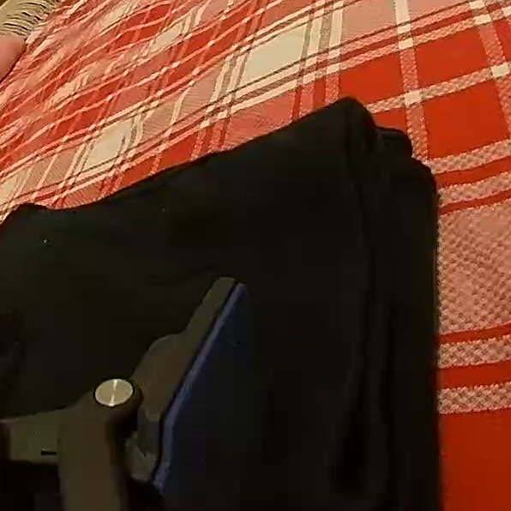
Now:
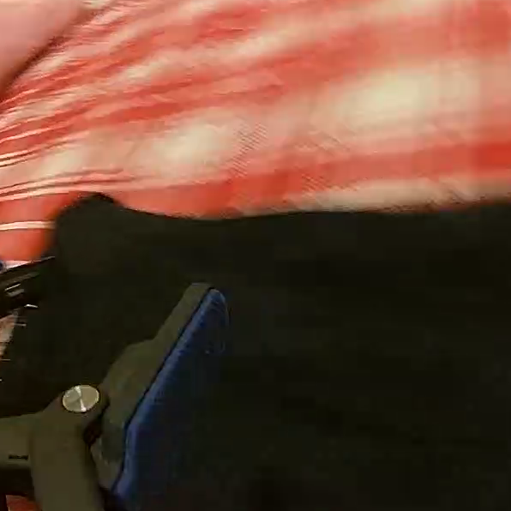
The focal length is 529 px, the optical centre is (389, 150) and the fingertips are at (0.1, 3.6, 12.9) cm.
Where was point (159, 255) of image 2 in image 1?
[77, 245]
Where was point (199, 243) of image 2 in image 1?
[105, 224]
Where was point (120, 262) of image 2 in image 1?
[46, 264]
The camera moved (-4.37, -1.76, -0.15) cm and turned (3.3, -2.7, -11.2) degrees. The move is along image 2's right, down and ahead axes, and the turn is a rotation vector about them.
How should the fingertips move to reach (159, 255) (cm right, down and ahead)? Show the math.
Match in image 1: (77, 245)
Lens distortion: too large to triangulate
Estimated depth ≈ 22.4 cm
Right of the camera ≈ -10.6 cm
Down from the camera ≈ 4.8 cm
From the fingertips = (right, down, depth) − fingertips = (-10.6, 4.8, 22.4) − (0.1, 3.6, 12.9) = (-10.7, 1.2, 9.5) cm
Between the fingers? no
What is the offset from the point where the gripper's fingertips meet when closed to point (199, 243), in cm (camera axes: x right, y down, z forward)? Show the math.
Match in image 1: (105, 224)
Lens distortion: too large to triangulate
Estimated depth ≈ 21.9 cm
Right of the camera ≈ -8.4 cm
Down from the camera ≈ 4.1 cm
From the fingertips = (right, down, depth) − fingertips = (-8.4, 4.1, 21.9) − (0.1, 3.6, 12.9) = (-8.5, 0.5, 9.0) cm
Between the fingers? no
